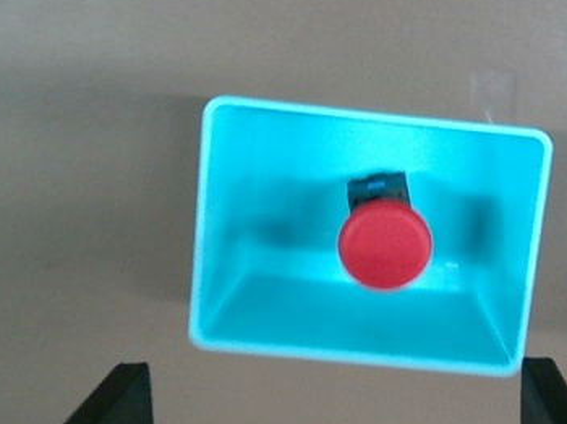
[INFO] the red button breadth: 0.036 meters.
